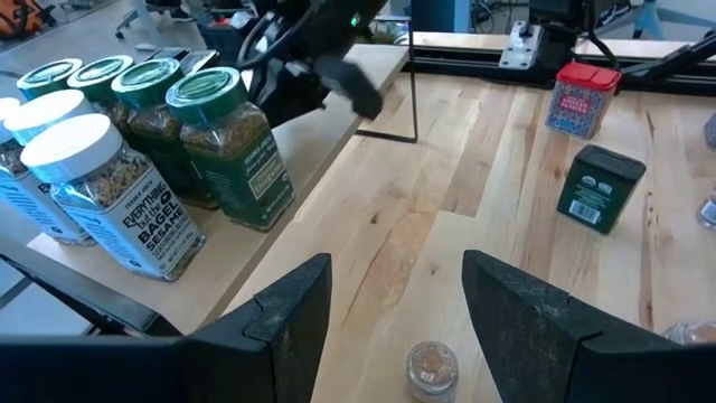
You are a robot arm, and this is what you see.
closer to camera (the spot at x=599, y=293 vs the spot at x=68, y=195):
The spot at x=68, y=195
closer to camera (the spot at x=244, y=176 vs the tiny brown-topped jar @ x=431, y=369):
The spot at x=244, y=176
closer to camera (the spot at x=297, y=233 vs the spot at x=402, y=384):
The spot at x=402, y=384
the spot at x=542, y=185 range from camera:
0.455 metres
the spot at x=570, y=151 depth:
0.489 metres
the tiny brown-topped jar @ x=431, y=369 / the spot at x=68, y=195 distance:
0.257 metres
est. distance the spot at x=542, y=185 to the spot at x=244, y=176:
0.378 metres
